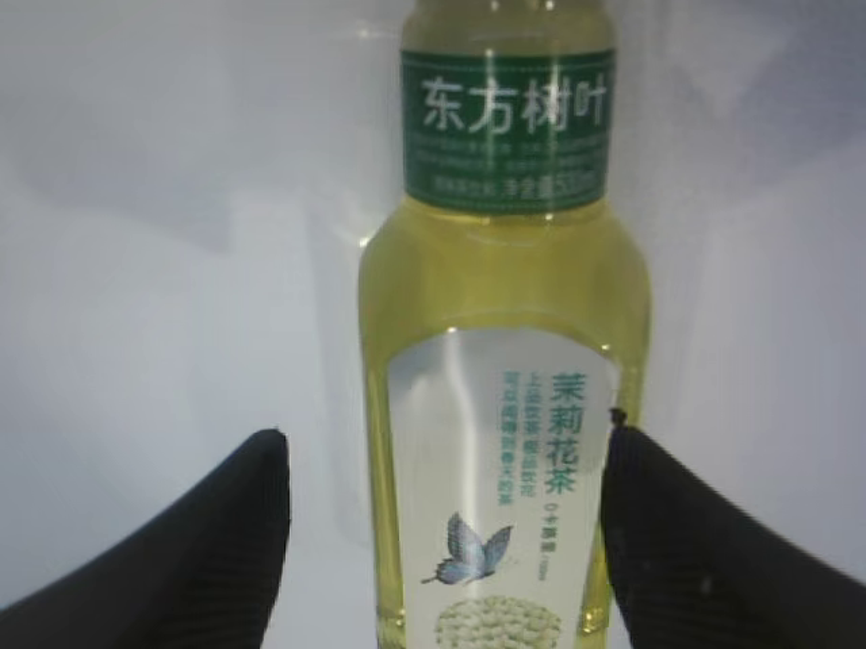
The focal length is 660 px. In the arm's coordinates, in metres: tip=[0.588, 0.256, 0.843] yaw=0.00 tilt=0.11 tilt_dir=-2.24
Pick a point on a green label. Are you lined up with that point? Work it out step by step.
Green label: at (506, 134)
Where the gripper would land: (449, 441)
Gap right in the picture: about 0.009 m
Gap up in the picture: about 0.057 m
Picture right, in the arm's axes = (cos(yaw), sin(yaw)) = (cos(0.00), sin(0.00)) = (1.000, 0.000)
Picture up, in the arm's axes = (-sin(yaw), cos(yaw)) = (0.000, 1.000)
Move = gap right * picture right + gap up * picture up = 0.009 * (1.000, 0.000) + 0.057 * (0.000, 1.000) = (0.009, 0.057) m
Target = tip + move = (0.588, 0.256) + (0.009, 0.057) = (0.597, 0.313) m
Distance to move = sqrt(0.009^2 + 0.057^2) = 0.058 m
Lined up (within 0.02 m)? 0.058 >= 0.02, so no
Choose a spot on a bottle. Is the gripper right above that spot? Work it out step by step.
Bottle: at (504, 287)
Where the gripper would land: (449, 441)
Gap right in the picture: about 0.009 m
Gap up in the picture: about 0.031 m
Picture right, in the arm's axes = (cos(yaw), sin(yaw)) = (cos(0.00), sin(0.00)) = (1.000, 0.000)
Picture up, in the arm's axes = (-sin(yaw), cos(yaw)) = (0.000, 1.000)
Move = gap right * picture right + gap up * picture up = 0.009 * (1.000, 0.000) + 0.031 * (0.000, 1.000) = (0.009, 0.031) m
Target = tip + move = (0.588, 0.256) + (0.009, 0.031) = (0.597, 0.287) m
Distance to move = sqrt(0.009^2 + 0.031^2) = 0.032 m
Lined up (within 0.02 m)? 0.032 >= 0.02, so no
